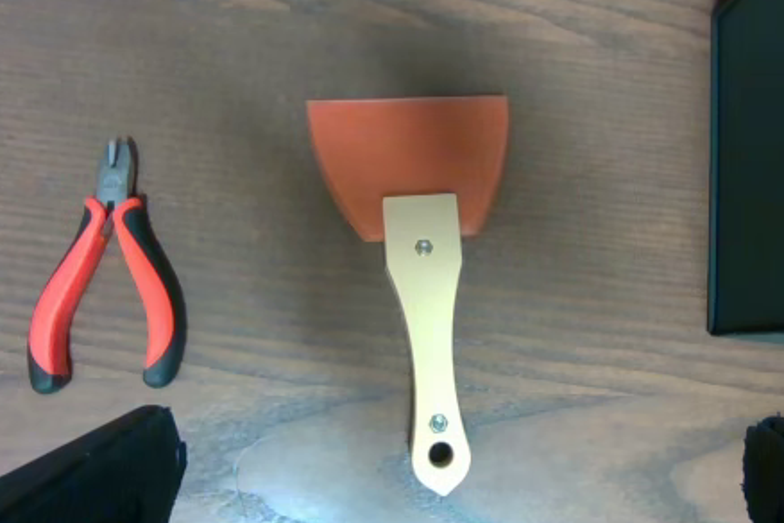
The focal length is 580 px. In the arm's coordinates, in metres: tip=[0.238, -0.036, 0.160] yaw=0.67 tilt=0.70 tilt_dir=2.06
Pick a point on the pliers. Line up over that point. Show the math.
Pliers: at (113, 205)
Going straight down, the gripper lands at: (404, 401)
Gap right in the image ≈ -0.128 m
Gap up in the image ≈ 0.081 m
Image right, in the arm's axes = (cos(yaw), sin(yaw)) = (cos(0.67), sin(0.67)) = (0.784, 0.621)
Image up, in the arm's axes = (-sin(yaw), cos(yaw)) = (-0.621, 0.784)
Move = gap right · image right + gap up · image up = -0.128 · (0.784, 0.621) + 0.081 · (-0.621, 0.784) = (-0.151, -0.016) m
Target = tip + move = (0.238, -0.036) + (-0.151, -0.016) = (0.087, -0.052) m
Length of the move = √((-0.151)² + (-0.016)²) = 0.152 m
Lined up already (within 0.02 m)? 0.152 ≥ 0.02, so no
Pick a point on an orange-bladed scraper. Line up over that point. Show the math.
Orange-bladed scraper: at (412, 151)
Going straight down, the gripper lands at: (404, 401)
Gap right in the image ≈ -0.001 m
Gap up in the image ≈ 0.114 m
Image right, in the arm's axes = (cos(yaw), sin(yaw)) = (cos(0.67), sin(0.67)) = (0.784, 0.621)
Image up, in the arm's axes = (-sin(yaw), cos(yaw)) = (-0.621, 0.784)
Move = gap right · image right + gap up · image up = -0.001 · (0.784, 0.621) + 0.114 · (-0.621, 0.784) = (-0.072, 0.089) m
Target = tip + move = (0.238, -0.036) + (-0.072, 0.089) = (0.166, 0.053) m
Length of the move = √((-0.072)² + 0.089²) = 0.114 m
Lined up already (within 0.02 m)? 0.114 ≥ 0.02, so no
